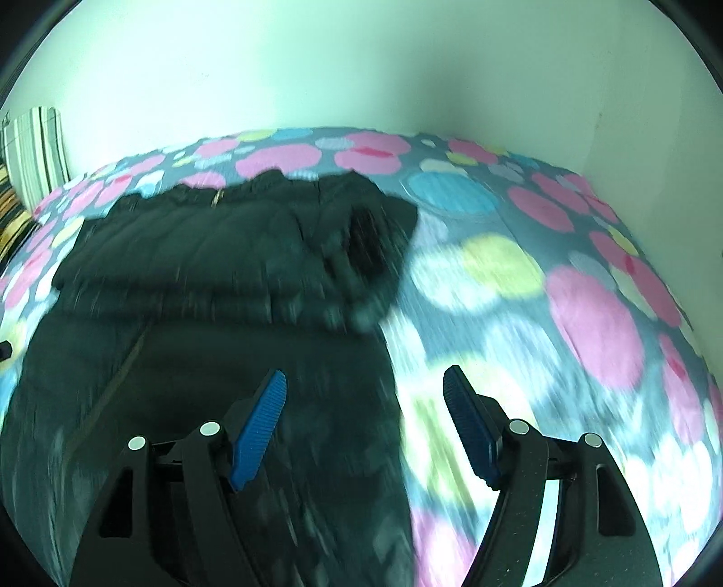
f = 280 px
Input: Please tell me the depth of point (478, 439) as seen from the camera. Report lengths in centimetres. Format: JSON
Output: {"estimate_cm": 7.3}
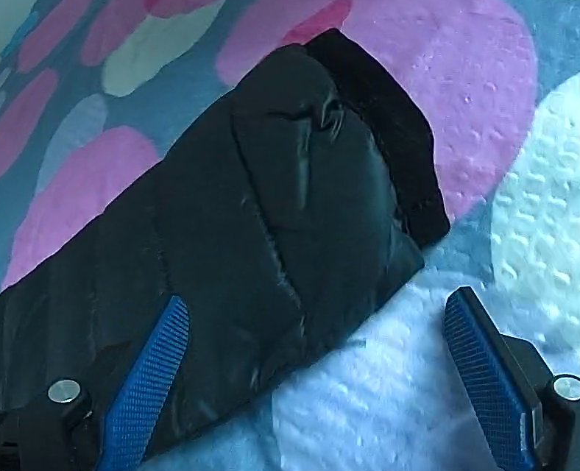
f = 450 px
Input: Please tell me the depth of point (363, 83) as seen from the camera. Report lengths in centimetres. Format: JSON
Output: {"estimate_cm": 14.4}
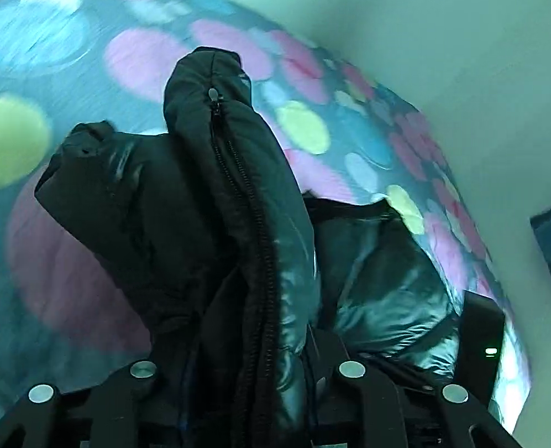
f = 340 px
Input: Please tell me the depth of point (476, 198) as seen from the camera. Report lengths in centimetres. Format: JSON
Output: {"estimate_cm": 94.0}
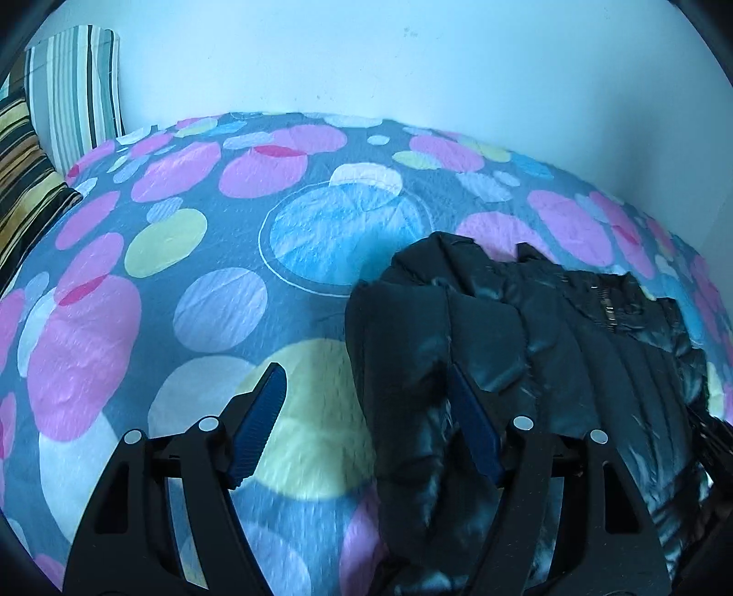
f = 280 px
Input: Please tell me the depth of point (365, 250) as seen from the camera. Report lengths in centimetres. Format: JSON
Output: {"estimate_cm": 24.0}
